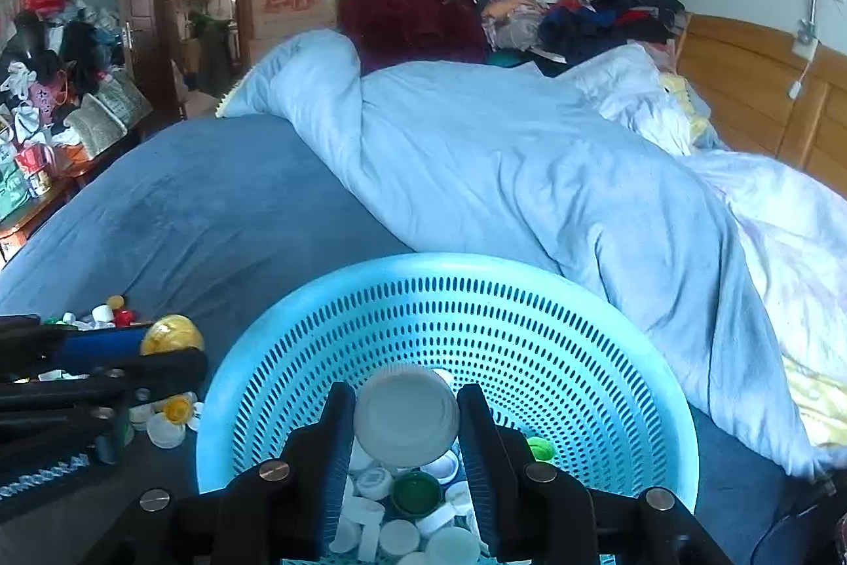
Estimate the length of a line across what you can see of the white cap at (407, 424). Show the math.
Physical size ~ 3.1 cm
Endpoints: (398, 363), (414, 469)
Apparent size = sqrt((414 - 398)**2 + (469 - 363)**2) = 107 px
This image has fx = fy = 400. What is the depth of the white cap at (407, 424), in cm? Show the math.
Distance = focal length * physical size / apparent size = 400 * 3.1 / 107 = 11.6 cm
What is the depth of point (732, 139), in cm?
85.6
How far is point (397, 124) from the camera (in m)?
0.79
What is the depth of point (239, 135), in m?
1.04
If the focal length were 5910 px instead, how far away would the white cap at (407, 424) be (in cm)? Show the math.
Distance = focal length * physical size / apparent size = 5910 * 3.1 / 107 = 171.2 cm
